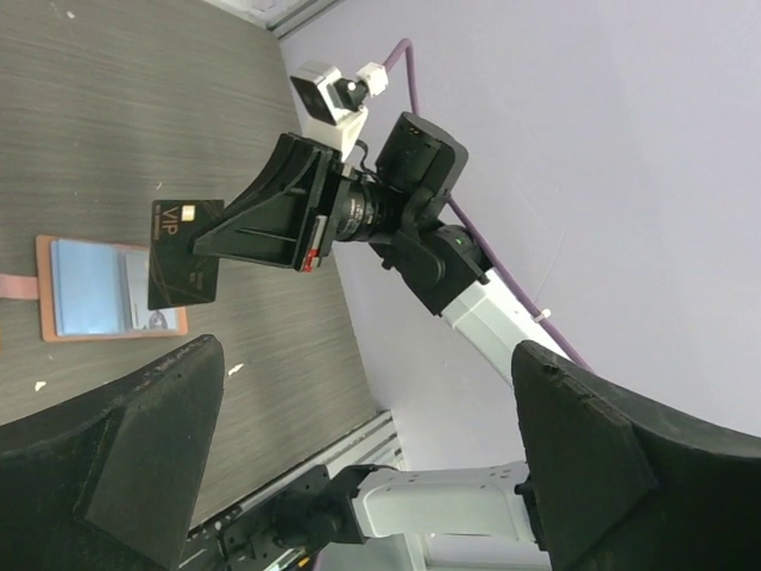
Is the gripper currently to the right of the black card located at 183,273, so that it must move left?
yes
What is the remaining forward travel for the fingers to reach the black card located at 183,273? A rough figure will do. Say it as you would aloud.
one hundred seventy-two millimetres
